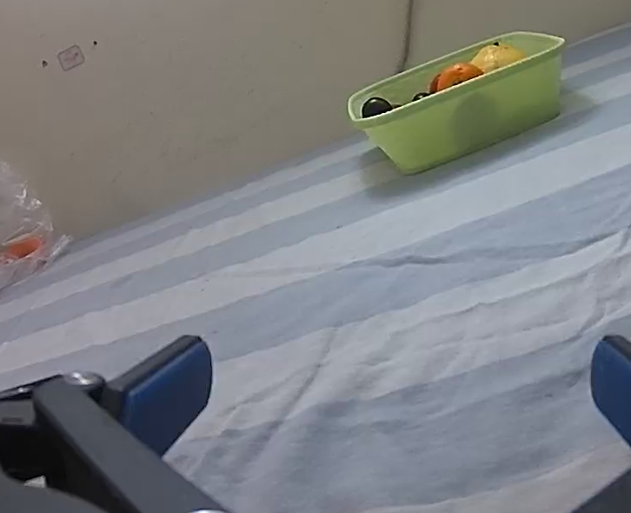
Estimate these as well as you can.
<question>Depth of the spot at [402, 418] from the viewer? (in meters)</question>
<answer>0.250m</answer>
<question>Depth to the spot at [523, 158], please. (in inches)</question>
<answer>15.7in</answer>
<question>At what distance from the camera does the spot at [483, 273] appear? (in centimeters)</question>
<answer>30.7cm</answer>
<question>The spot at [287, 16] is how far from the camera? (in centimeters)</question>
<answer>67.7cm</answer>
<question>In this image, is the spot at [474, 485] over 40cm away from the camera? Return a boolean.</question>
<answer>False</answer>
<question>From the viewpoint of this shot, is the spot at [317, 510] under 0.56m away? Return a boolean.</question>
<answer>True</answer>
